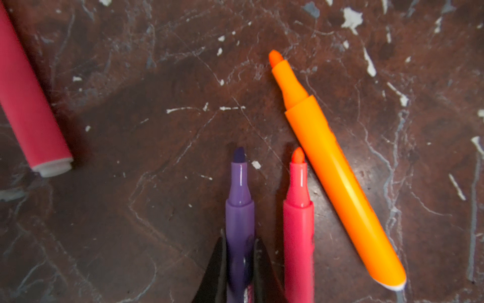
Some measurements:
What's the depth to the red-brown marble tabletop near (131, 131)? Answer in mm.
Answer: 95 mm
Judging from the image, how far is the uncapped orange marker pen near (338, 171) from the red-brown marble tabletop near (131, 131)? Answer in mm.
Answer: 110 mm
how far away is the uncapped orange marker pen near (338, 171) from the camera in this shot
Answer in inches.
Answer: 3.1 in
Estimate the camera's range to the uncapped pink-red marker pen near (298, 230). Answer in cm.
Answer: 8.3 cm
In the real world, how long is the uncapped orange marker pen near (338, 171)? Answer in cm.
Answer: 12.3 cm
